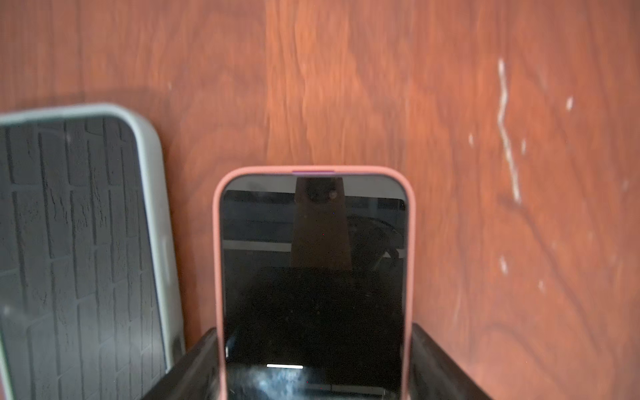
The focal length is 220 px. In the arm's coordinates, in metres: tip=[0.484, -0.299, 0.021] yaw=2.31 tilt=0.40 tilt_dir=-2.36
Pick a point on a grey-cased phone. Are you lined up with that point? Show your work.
Grey-cased phone: pixel (69, 242)
Spot straight below the gripper: (315, 331)
Gap right in the image ≈ -0.100 m
Gap up in the image ≈ 0.037 m
Image right, in the arm's axes = (cos(yaw), sin(yaw)) = (cos(2.31), sin(2.31)) = (-0.674, 0.739)
Image up, in the arm's axes = (-sin(yaw), cos(yaw)) = (-0.739, -0.674)
Move = gap right × image right + gap up × image up = -0.100 × (-0.674, 0.739) + 0.037 × (-0.739, -0.674) = (0.040, -0.099) m
Target = tip + move = (0.484, -0.299) + (0.040, -0.099) = (0.524, -0.398) m
Distance to move = √(0.040² + (-0.099)²) = 0.107 m
Lined up (within 0.02 m)? 0.107 ≥ 0.02, so no
